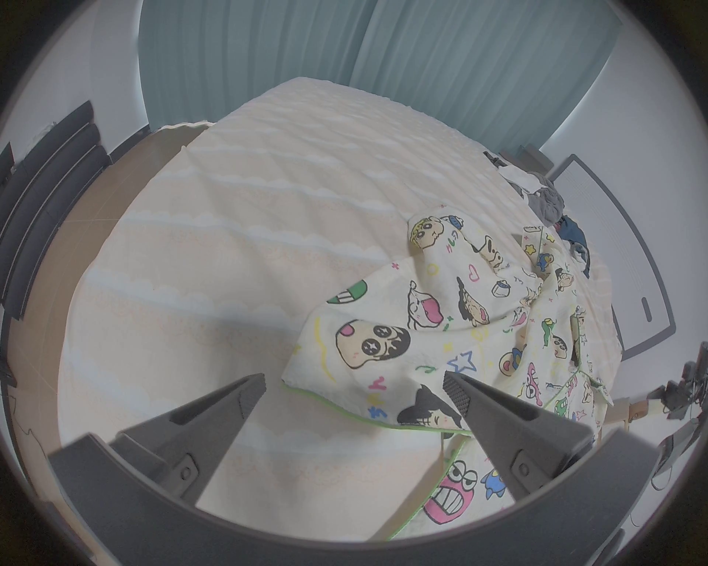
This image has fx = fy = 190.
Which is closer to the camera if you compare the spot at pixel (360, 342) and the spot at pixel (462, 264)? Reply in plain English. Between the spot at pixel (360, 342) and the spot at pixel (462, 264), the one closer to the camera is the spot at pixel (360, 342).
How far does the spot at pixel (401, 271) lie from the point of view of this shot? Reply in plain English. Looking through the camera, the spot at pixel (401, 271) is about 7.0 inches away.
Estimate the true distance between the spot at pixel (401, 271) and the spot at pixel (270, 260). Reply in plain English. Straight-line distance, the spot at pixel (401, 271) to the spot at pixel (270, 260): 4.6 inches.
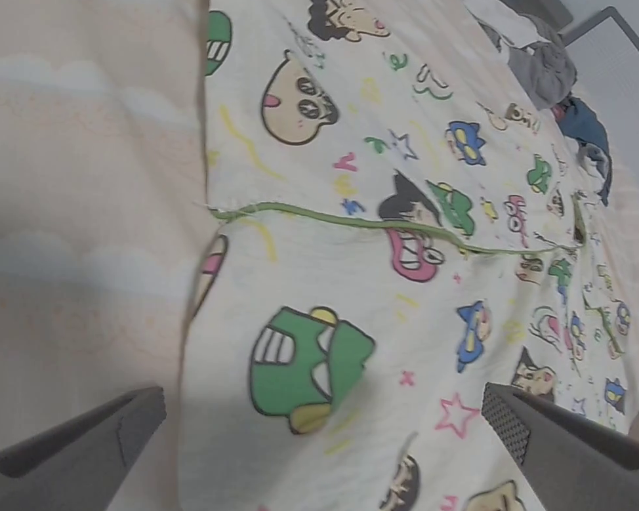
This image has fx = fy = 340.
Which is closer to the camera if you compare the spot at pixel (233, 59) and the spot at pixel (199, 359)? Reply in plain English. Between the spot at pixel (233, 59) and the spot at pixel (199, 359), the one closer to the camera is the spot at pixel (199, 359).
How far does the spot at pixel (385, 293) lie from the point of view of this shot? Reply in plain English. Looking through the camera, the spot at pixel (385, 293) is about 5.6 inches away.
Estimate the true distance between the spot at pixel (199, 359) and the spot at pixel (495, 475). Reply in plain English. Straight-line distance, the spot at pixel (199, 359) to the spot at pixel (495, 475): 6.6 inches.
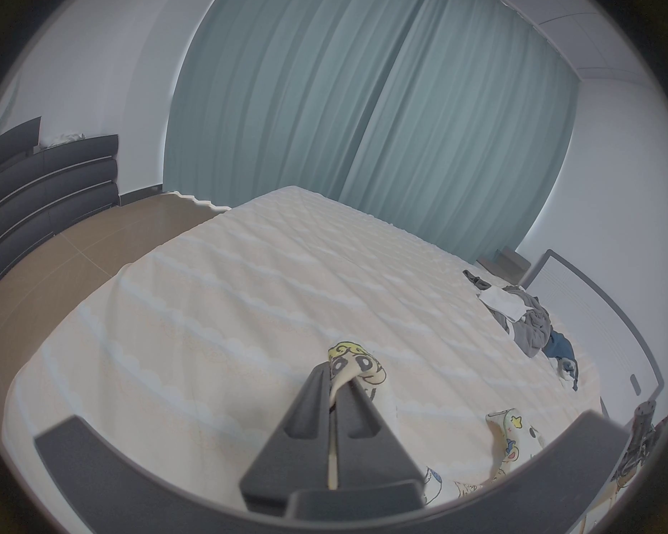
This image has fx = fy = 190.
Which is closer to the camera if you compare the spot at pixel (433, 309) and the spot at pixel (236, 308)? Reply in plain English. Between the spot at pixel (433, 309) and the spot at pixel (236, 308), the one closer to the camera is the spot at pixel (236, 308).
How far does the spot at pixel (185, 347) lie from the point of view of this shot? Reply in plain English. Looking through the camera, the spot at pixel (185, 347) is about 5.9 inches away.
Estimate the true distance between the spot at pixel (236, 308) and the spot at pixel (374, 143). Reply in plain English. Straight-line distance, the spot at pixel (236, 308) to the spot at pixel (374, 143): 49.5 inches.
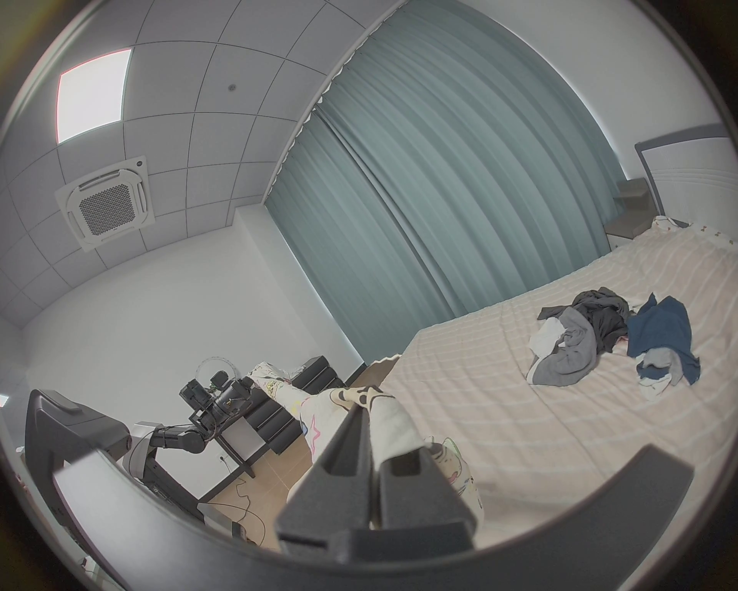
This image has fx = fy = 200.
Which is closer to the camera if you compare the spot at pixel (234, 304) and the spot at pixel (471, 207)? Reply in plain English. Between the spot at pixel (234, 304) and the spot at pixel (471, 207), the one closer to the camera is the spot at pixel (471, 207).
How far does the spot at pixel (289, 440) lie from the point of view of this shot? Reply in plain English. Looking through the camera, the spot at pixel (289, 440) is about 70.2 inches away.
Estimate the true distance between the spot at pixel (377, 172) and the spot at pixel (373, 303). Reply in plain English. Straight-line distance, the spot at pixel (377, 172) to the spot at pixel (373, 303): 52.9 inches.
